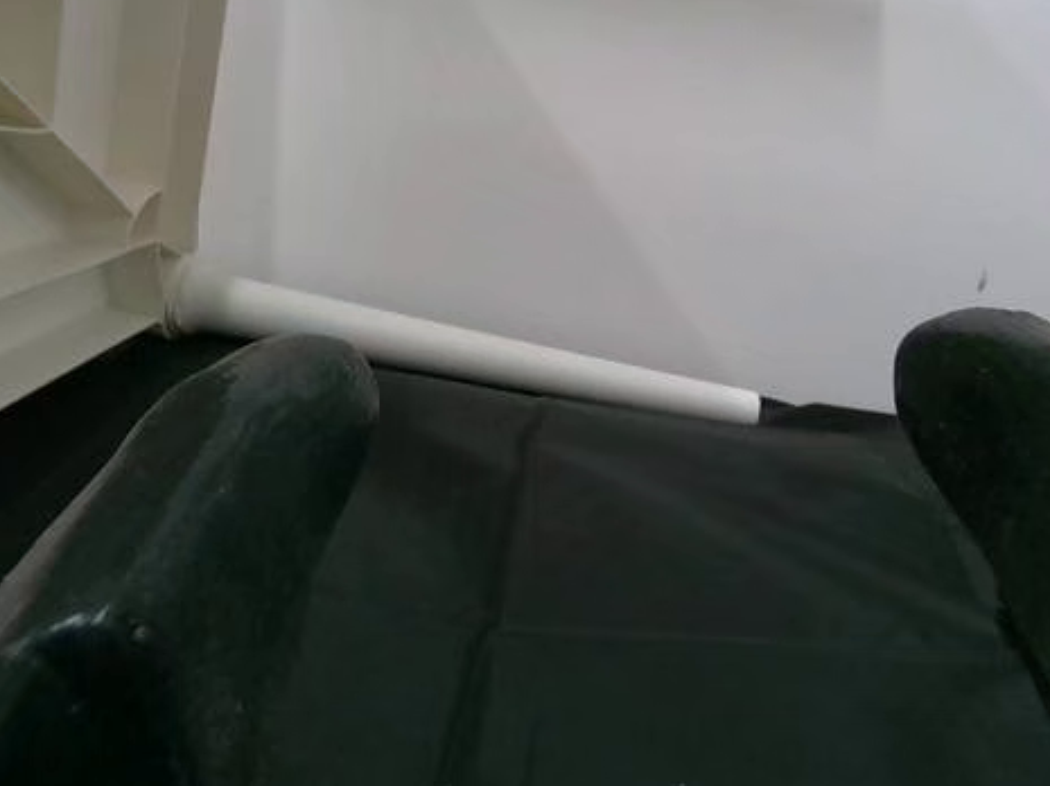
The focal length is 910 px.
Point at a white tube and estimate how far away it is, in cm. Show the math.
Location: (206, 299)
Edges: (168, 292), (749, 390)
Size in pixels = sqrt((749 - 168)^2 + (390 - 292)^2) = 589 px
Actual size ≈ 37.2 cm
Distance = focal length * actual size / size in pixels = 910 * 37.2 / 589 = 57.5 cm
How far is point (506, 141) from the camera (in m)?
0.601
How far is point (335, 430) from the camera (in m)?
0.084
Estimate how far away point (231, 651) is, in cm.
6.4
